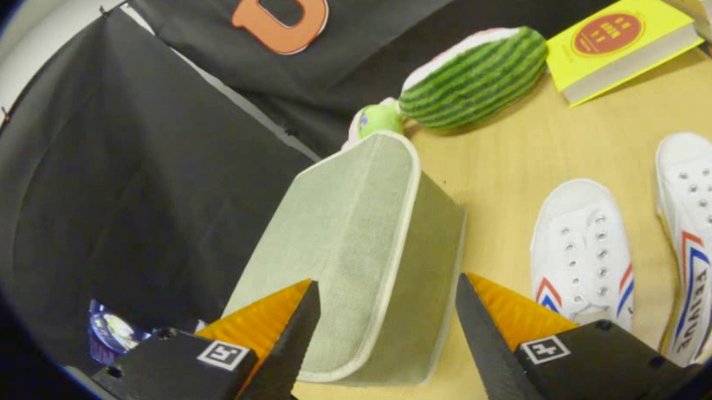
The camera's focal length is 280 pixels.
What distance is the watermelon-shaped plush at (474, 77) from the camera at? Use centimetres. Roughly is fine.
36cm.

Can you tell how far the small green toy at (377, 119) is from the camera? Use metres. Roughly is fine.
0.53m.

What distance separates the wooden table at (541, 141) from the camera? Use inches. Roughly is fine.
13in.

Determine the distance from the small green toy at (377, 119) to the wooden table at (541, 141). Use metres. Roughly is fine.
0.31m.

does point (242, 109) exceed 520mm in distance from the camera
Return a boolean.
True

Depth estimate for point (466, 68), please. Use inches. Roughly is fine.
14in.

